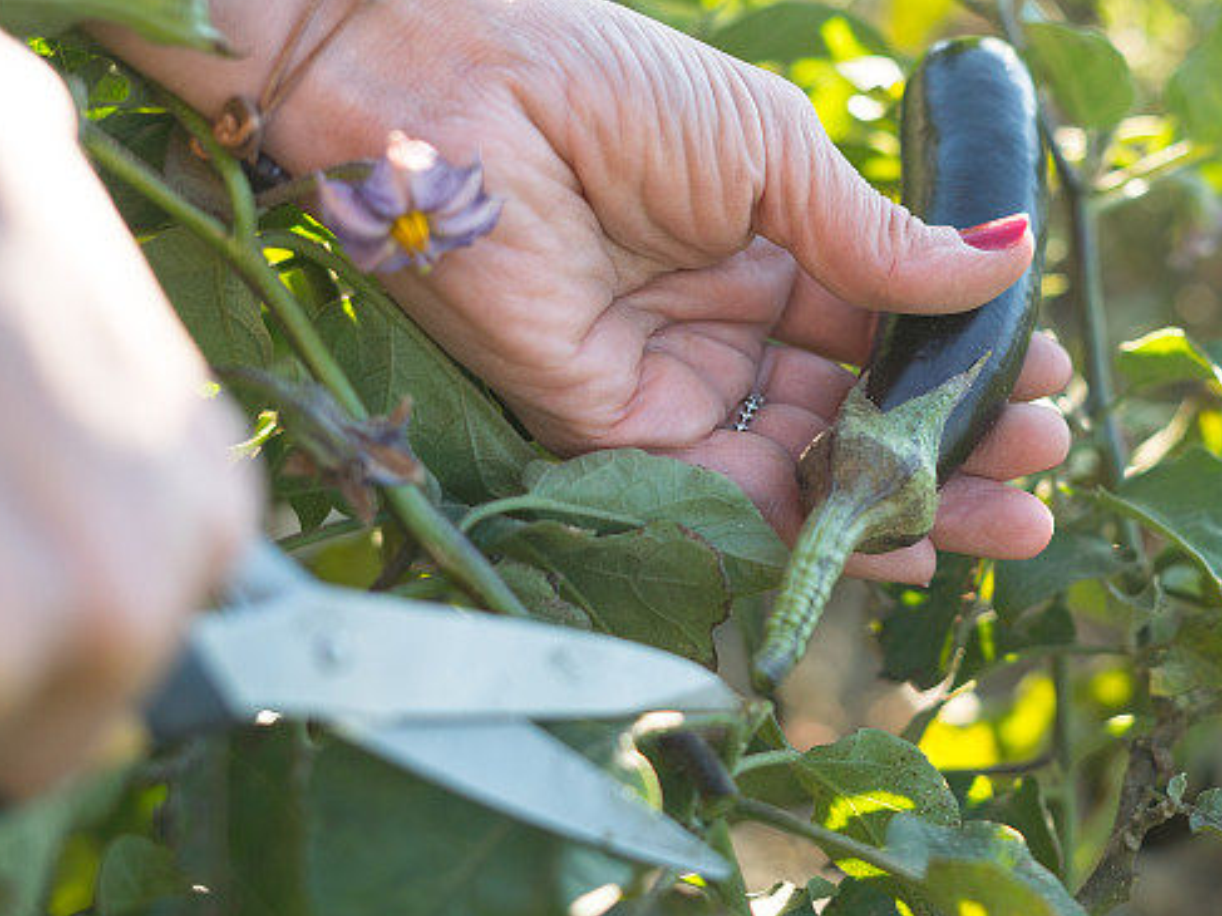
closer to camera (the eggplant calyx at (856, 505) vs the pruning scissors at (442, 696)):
The pruning scissors
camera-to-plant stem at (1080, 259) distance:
56.1cm
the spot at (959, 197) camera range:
50.9cm
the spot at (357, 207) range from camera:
45.2cm
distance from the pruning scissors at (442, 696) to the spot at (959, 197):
16.6cm
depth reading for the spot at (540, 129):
49.6cm
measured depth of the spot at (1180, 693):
49.8cm
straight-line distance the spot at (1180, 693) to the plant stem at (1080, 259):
10.7cm
